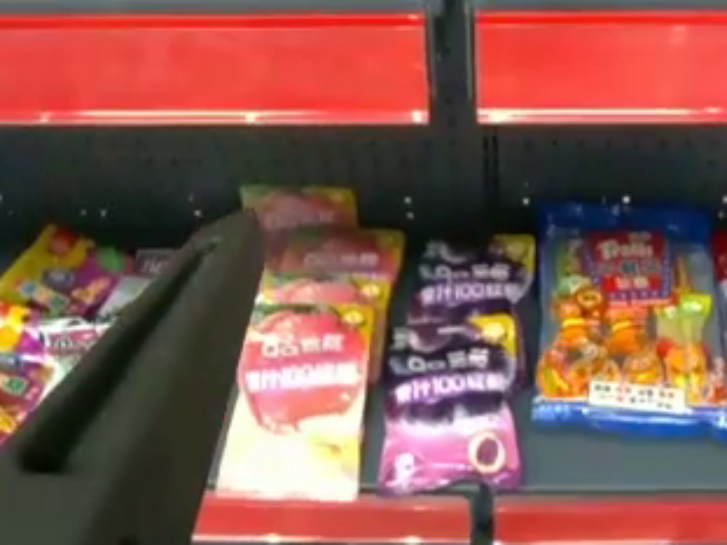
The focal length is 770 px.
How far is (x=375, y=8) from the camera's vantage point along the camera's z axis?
28.1 cm

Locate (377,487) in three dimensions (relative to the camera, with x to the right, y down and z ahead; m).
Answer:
(0.012, 0.166, 0.595)

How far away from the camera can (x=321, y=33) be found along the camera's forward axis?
0.942 ft

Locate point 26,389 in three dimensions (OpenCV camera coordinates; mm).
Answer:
(-279, 100, 709)

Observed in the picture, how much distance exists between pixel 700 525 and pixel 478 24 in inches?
17.92

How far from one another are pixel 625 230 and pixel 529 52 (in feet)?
1.476

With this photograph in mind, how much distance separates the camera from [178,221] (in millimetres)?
826

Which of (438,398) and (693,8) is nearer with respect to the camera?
(693,8)

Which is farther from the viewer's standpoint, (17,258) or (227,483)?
(17,258)

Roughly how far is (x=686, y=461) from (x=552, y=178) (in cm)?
28.5

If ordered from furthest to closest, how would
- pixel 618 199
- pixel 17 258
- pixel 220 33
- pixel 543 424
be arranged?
pixel 17 258 → pixel 618 199 → pixel 543 424 → pixel 220 33

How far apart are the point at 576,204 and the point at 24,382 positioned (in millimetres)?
511

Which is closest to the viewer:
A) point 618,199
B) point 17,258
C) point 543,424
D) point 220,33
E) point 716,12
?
point 716,12

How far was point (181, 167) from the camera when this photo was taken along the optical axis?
772 millimetres

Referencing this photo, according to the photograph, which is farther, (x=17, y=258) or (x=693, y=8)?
(x=17, y=258)

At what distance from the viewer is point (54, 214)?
829 millimetres

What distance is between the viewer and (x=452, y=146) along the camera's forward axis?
27.50 inches

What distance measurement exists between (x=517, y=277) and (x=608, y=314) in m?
0.095

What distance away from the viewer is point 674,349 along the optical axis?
0.598 metres

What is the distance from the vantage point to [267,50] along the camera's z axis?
0.964 feet

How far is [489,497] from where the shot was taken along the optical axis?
57.7 cm

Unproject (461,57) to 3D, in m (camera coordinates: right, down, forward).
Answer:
(0.037, -0.081, 0.289)

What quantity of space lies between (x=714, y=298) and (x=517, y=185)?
210mm
